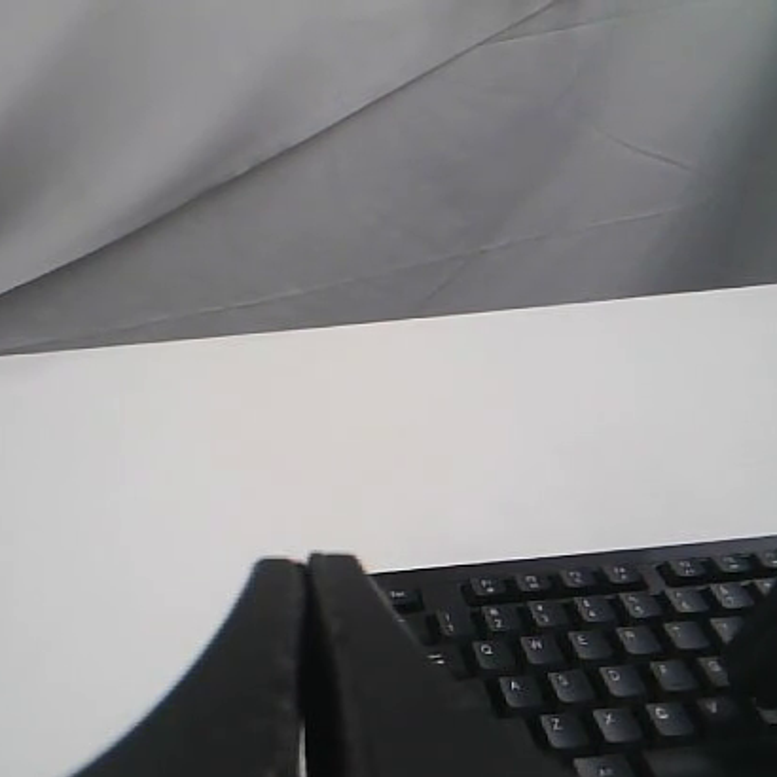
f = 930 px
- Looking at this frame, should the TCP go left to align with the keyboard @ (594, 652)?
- No
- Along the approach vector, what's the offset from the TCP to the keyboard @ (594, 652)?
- 19.6 cm forward.
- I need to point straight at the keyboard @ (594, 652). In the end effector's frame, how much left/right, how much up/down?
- 10.9 cm right / 13.5 cm down.
